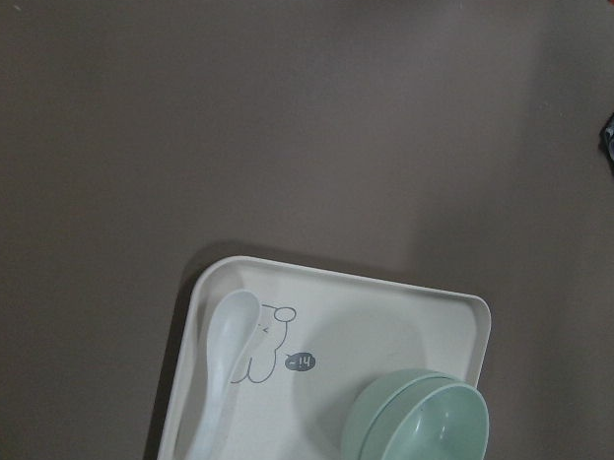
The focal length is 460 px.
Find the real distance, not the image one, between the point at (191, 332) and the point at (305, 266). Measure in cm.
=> Around 10.1 centimetres.
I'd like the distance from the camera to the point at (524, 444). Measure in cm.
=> Around 53.5 centimetres.
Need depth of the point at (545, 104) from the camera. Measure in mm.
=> Around 477 millimetres.
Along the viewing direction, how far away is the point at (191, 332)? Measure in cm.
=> Around 32.0 centimetres.
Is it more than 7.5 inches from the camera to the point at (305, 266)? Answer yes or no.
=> Yes.
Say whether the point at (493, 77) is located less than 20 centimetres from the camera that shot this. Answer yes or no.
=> No.
